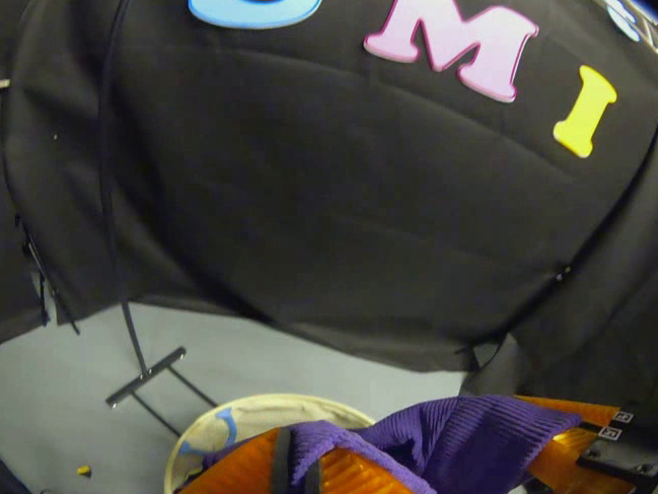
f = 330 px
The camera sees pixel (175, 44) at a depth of 50.1 cm.
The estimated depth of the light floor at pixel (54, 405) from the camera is 54.7 cm.
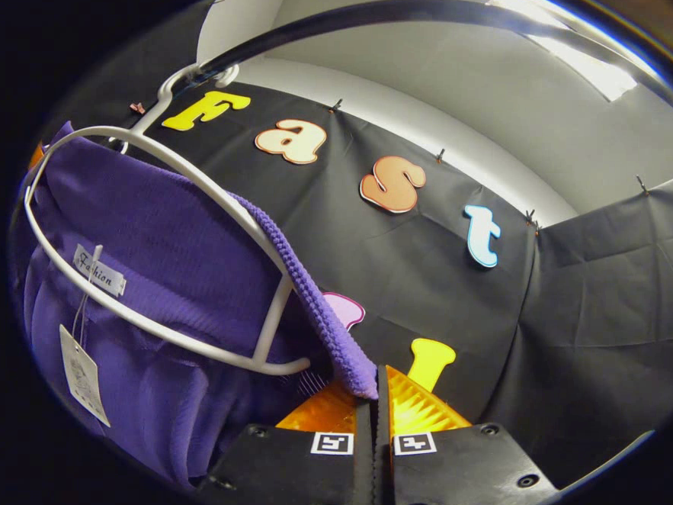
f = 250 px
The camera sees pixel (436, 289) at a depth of 65.1 cm.
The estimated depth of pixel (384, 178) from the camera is 74.3 cm.
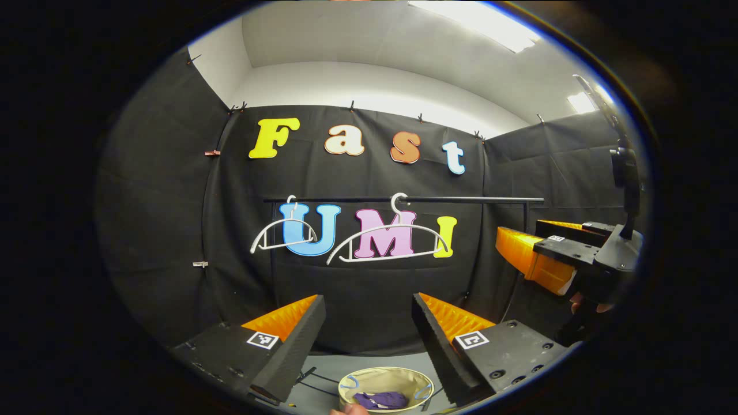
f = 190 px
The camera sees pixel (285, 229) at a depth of 91.4 cm.
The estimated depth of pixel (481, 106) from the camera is 138.8 cm.
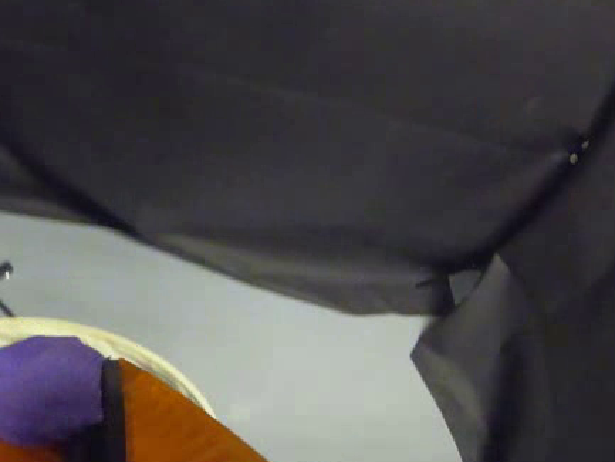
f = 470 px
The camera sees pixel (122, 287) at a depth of 94.8 cm.
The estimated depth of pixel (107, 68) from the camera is 66.7 cm.
